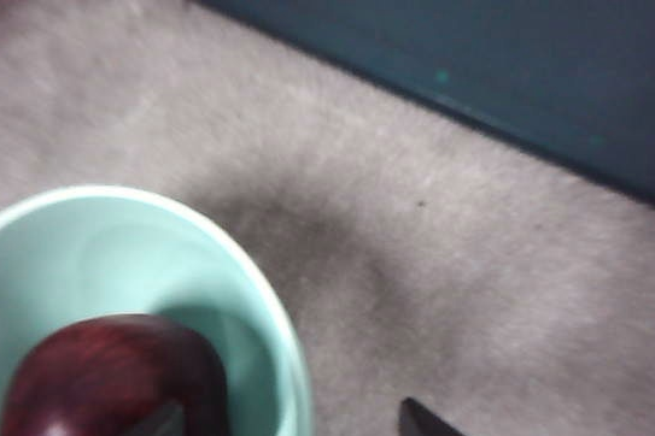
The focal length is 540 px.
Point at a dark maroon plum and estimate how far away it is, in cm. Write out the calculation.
Pixel: (98, 376)
Edges: (6, 397), (227, 425)
Apparent span = √((227 − 6)² + (425 − 397)²) = 223 px
Physical span ≈ 5.9 cm
Depth = focal length × physical span ÷ apparent span = 540 × 5.9 ÷ 223 = 14.3 cm
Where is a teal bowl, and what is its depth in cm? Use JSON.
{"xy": [68, 255], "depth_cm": 16.4}
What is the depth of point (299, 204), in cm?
18.4
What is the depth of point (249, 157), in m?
0.191
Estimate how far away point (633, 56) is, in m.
0.158
